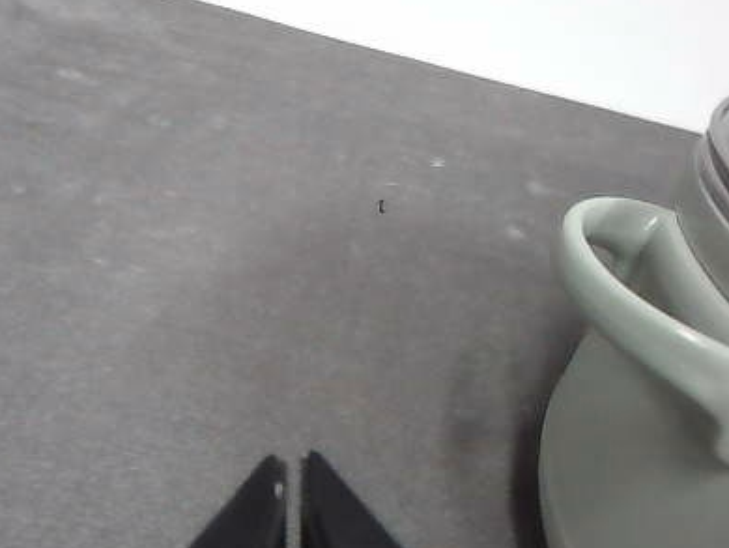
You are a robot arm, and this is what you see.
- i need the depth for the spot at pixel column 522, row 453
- 13.1 inches.
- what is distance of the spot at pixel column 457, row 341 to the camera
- 15.2 inches.
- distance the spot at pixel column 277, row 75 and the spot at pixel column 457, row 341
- 12.4 inches.
